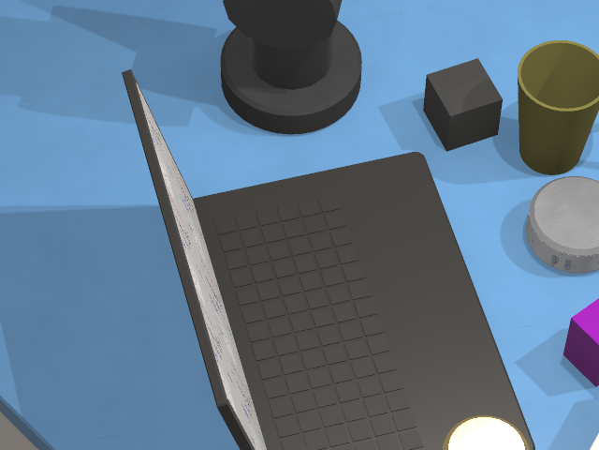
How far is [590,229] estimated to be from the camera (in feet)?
5.902

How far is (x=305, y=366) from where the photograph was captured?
174.2cm

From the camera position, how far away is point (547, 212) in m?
1.809

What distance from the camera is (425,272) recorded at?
5.903 feet

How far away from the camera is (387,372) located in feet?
5.710

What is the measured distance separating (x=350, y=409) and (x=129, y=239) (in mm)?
262

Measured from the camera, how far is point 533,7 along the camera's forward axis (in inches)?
78.41

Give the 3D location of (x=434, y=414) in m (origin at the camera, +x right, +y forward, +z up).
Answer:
(0.111, 1.717, -0.156)

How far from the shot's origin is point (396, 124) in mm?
1908

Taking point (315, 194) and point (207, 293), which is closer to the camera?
point (207, 293)

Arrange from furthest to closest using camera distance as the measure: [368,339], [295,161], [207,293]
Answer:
1. [295,161]
2. [368,339]
3. [207,293]

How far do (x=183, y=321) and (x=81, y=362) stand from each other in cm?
9.4

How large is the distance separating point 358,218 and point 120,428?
0.287 meters

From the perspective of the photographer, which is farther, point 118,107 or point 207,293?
point 118,107

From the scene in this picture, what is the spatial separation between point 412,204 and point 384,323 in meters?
0.128

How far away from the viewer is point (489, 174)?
1.876m

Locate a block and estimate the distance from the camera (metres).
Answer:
(462, 104), 1.856 metres

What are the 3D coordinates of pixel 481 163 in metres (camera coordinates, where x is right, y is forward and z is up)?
(0.164, 1.883, 0.055)
